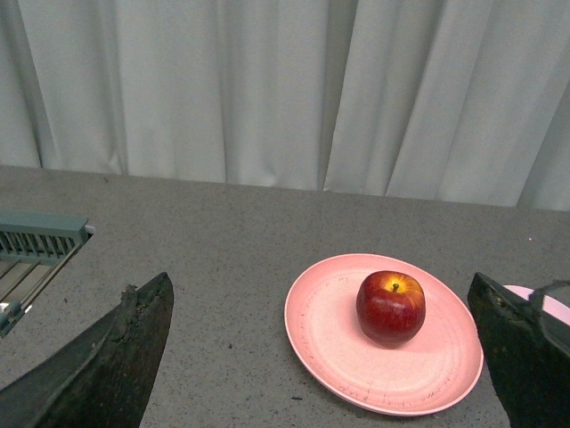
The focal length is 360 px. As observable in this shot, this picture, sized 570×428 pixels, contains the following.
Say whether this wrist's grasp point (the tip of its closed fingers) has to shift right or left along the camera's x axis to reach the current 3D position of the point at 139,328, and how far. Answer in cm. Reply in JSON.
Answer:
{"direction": "left", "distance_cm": 4.3}

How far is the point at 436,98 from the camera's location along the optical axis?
2.007 ft

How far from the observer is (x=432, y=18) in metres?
0.563

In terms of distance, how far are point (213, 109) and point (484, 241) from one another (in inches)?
21.49

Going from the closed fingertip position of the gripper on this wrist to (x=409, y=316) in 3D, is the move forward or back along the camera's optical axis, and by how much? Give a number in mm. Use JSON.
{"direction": "forward", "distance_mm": 274}

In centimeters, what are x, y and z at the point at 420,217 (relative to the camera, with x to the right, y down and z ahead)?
(25.9, -0.4, 67.3)

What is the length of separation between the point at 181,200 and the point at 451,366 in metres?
0.525

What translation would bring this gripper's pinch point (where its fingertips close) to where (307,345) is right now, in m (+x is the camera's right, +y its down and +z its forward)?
(0.016, 0.127, 0.307)

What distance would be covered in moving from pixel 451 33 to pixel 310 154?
30.8 centimetres

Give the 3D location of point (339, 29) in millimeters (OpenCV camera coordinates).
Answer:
(93, -317, 592)

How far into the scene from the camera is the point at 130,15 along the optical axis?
59.4 centimetres

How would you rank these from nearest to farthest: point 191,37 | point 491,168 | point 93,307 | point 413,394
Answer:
point 413,394 → point 93,307 → point 191,37 → point 491,168

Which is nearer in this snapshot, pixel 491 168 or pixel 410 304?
pixel 410 304

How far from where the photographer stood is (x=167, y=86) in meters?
0.653

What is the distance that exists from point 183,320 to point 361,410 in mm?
231

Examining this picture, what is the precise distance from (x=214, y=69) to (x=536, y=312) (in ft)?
2.128

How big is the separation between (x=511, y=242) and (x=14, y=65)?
965 millimetres

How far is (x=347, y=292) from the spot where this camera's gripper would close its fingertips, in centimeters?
39.8

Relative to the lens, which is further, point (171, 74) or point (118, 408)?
point (171, 74)

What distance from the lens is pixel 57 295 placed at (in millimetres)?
472

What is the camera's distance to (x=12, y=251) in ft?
2.026

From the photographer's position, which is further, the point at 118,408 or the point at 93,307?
the point at 93,307

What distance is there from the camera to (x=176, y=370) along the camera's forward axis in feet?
1.260

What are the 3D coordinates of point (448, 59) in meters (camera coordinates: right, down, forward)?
(0.268, -0.262, 0.577)

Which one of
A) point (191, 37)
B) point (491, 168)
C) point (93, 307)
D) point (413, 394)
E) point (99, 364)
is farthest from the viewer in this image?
point (491, 168)

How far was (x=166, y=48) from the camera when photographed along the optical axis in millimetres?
615

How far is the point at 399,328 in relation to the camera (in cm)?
37.7
